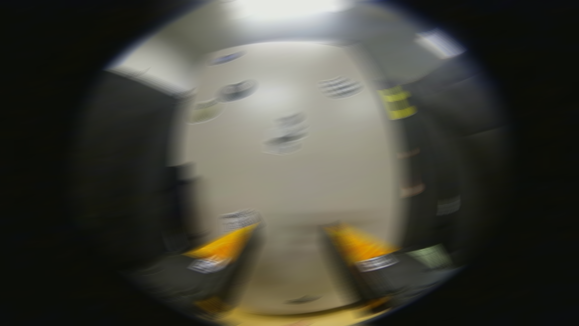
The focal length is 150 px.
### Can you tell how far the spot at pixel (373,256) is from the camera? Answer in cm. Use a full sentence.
Measured from the camera, the spot at pixel (373,256) is 7.4 cm away.

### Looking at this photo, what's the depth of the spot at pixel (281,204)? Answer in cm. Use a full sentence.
The z-distance from the camera to the spot at pixel (281,204) is 18.2 cm.

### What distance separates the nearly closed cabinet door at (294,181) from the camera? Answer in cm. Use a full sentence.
Along the camera's viewing axis, the nearly closed cabinet door at (294,181) is 18.6 cm out.

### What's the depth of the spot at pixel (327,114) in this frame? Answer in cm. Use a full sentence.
Seen from the camera, the spot at pixel (327,114) lies at a depth of 19.7 cm.

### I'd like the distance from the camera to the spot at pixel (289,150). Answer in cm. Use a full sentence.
The spot at pixel (289,150) lies at roughly 19.2 cm from the camera.

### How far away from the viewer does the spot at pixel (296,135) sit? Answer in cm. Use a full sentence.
The distance from the camera to the spot at pixel (296,135) is 19.5 cm.

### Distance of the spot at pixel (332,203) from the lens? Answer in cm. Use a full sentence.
The depth at the spot at pixel (332,203) is 17.9 cm.

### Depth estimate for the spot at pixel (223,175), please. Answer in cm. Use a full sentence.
The spot at pixel (223,175) lies at roughly 19.2 cm from the camera.

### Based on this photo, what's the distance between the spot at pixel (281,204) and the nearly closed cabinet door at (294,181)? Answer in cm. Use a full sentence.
From the spot at pixel (281,204) to the nearly closed cabinet door at (294,181) it is 3.8 cm.

